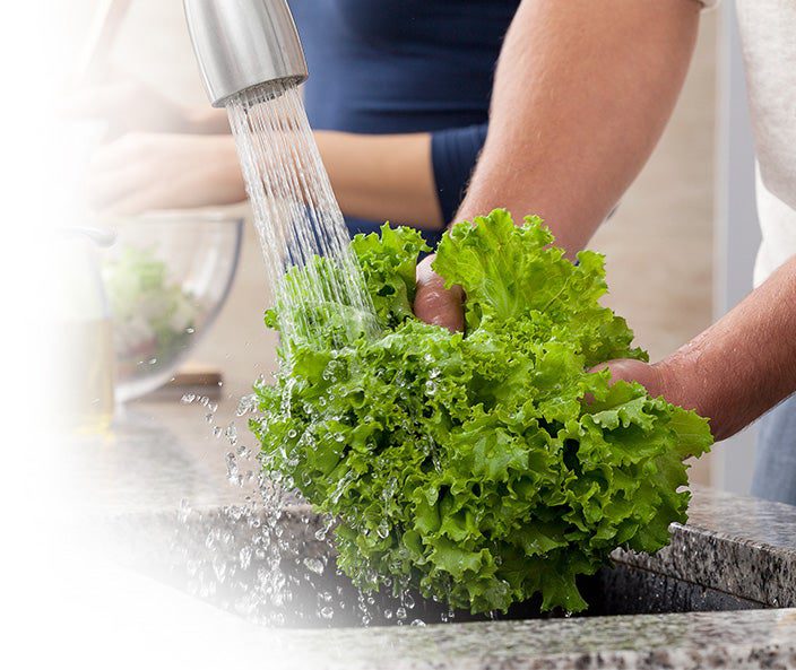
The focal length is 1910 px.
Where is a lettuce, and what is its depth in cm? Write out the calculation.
Location: (478, 427)
Opposite edges: (282, 363), (689, 495)
Span in pixels = √((689 - 282)² + (495 - 363)²) = 428 px
True span ≈ 24.8 cm
Depth = focal length · true span / span in pixels = 1910 · 24.8 / 428 = 110.7 cm
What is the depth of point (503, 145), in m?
1.407
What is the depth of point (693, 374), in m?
1.181
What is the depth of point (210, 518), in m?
1.399
